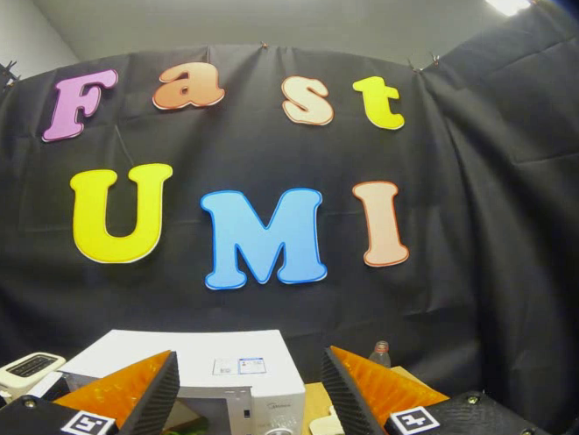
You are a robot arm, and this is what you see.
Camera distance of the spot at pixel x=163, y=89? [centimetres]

Approximately 78 centimetres.

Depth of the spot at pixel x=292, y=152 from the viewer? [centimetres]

Approximately 86 centimetres.

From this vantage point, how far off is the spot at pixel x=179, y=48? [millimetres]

Approximately 828 millimetres.

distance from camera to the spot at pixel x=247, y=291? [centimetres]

Approximately 75 centimetres.

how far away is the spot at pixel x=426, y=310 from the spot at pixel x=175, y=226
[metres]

Approximately 0.86 metres.

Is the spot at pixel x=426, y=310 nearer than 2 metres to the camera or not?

Yes.

